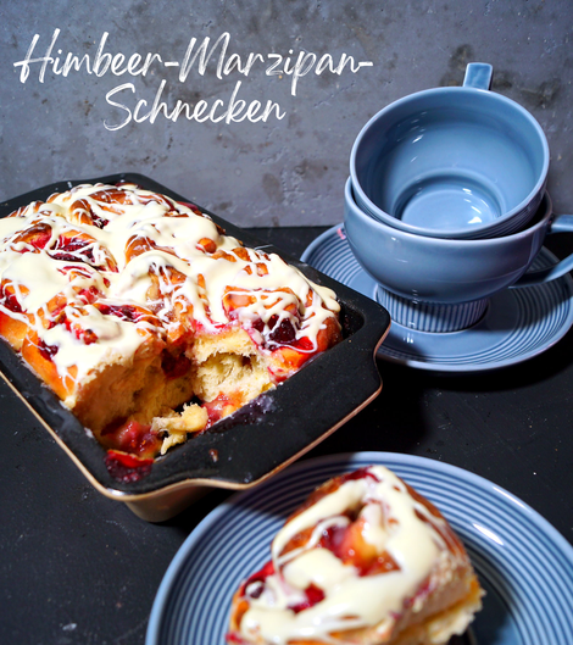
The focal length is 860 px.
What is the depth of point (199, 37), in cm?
49.8
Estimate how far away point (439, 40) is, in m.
0.49
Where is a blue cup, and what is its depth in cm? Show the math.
Pixel: (452, 161)
Edges: (350, 168), (548, 156)
Size in pixels = √((548 - 350)² + (168 - 156)²) = 198 px
Actual size ≈ 10.5 cm
Distance = focal length × actual size / size in pixels = 860 × 10.5 / 198 = 45.6 cm
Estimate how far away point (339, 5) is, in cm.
48.0
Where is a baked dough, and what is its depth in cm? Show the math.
Pixel: (360, 571)
Edges: (233, 600), (465, 551)
Size in pixels = √((465 - 233)² + (600 - 551)²) = 237 px
Actual size ≈ 7.6 cm
Distance = focal length × actual size / size in pixels = 860 × 7.6 / 237 = 27.6 cm
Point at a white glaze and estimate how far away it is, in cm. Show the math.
Pixel: (345, 578)
Edges: (243, 634), (426, 510)
Size in pixels = √((426 - 243)² + (634 - 510)²) = 221 px
Actual size ≈ 7.1 cm
Distance = focal length × actual size / size in pixels = 860 × 7.1 / 221 = 27.6 cm
